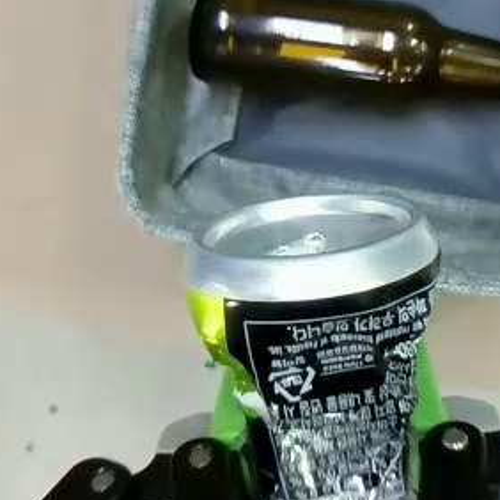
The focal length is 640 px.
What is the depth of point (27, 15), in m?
0.376
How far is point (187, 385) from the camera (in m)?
1.312
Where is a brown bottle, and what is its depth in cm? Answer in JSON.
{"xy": [382, 54], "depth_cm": 29.8}
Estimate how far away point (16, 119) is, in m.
0.382
